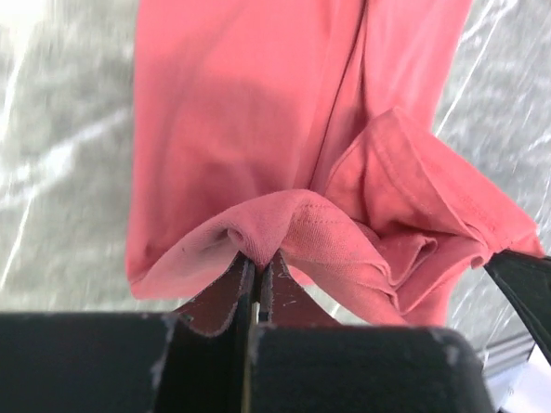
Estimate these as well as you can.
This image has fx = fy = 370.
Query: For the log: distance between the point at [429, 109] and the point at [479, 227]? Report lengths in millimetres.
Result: 141 mm.
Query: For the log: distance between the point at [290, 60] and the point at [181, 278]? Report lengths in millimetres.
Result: 147 mm.
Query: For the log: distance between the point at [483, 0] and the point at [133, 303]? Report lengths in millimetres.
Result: 360 mm.
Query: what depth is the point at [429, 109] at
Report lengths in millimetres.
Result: 297 mm.
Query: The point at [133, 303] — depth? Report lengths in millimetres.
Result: 238 mm.
